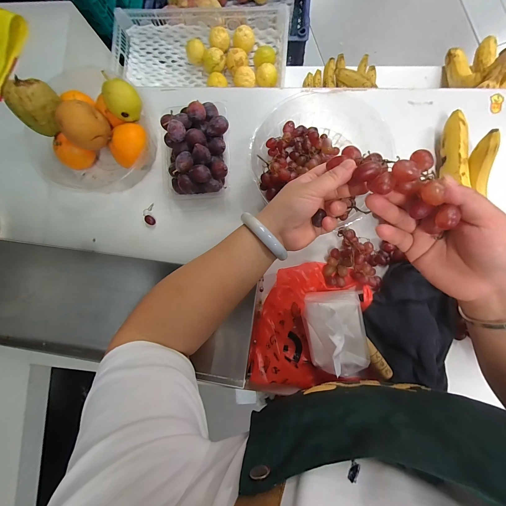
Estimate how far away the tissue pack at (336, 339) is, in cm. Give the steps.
Endpoints: (330, 291), (346, 379)
True size ≈ 15.2 cm
Size in pixels = √((346 − 330)² + (379 − 291)²) = 89 px
Focal length ≈ 240 px
Depth = focal length × true size ÷ size in pixels = 240 × 15.2 ÷ 89 = 41.0 cm
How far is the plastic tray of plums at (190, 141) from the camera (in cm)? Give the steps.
Endpoints: (193, 101), (192, 194)
True size ≈ 17.8 cm
Size in pixels = √((193 − 192)² + (194 − 101)²) = 93 px
Depth = focal length × true size ÷ size in pixels = 240 × 17.8 ÷ 93 = 45.9 cm
